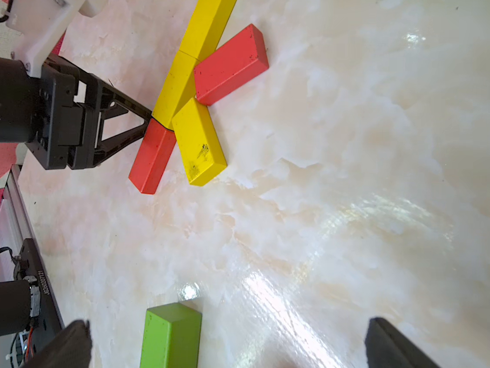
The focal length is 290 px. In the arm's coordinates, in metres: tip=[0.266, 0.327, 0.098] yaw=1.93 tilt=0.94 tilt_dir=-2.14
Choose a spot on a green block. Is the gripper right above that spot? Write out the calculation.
Green block: pixel (175, 322)
Where the gripper would land: (327, 302)
Offset right in the picture ≈ -0.098 m
Offset up in the picture ≈ -0.019 m
Picture right, in the arm's axes = (cos(yaw), sin(yaw)) = (cos(1.93), sin(1.93)) = (-0.352, 0.936)
Picture up, in the arm's axes = (-sin(yaw), cos(yaw)) = (-0.936, -0.352)
Move = offset right × picture right + offset up × picture up = -0.098 × (-0.352, 0.936) + (-0.019) × (-0.936, -0.352) = (0.052, -0.085) m
New position = tip + move = (0.266, 0.327) + (0.052, -0.085) = (0.318, 0.242) m
Length of the move = √(0.052² + (-0.085)²) = 0.100 m
Lined up (within 0.02 m)? 0.100 ≥ 0.02, so no
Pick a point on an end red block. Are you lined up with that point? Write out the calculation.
End red block: pixel (160, 140)
Where the gripper would land: (327, 302)
Offset right in the picture ≈ -0.135 m
Offset up in the picture ≈ 0.113 m
Picture right, in the arm's axes = (cos(yaw), sin(yaw)) = (cos(1.93), sin(1.93)) = (-0.352, 0.936)
Picture up, in the arm's axes = (-sin(yaw), cos(yaw)) = (-0.936, -0.352)
Move = offset right × picture right + offset up × picture up = -0.135 × (-0.352, 0.936) + 0.113 × (-0.936, -0.352) = (-0.058, -0.166) m
New position = tip + move = (0.266, 0.327) + (-0.058, -0.166) = (0.208, 0.161) m
Length of the move = √((-0.058)² + (-0.166)²) = 0.176 m
Lined up (within 0.02 m)? 0.176 ≥ 0.02, so no
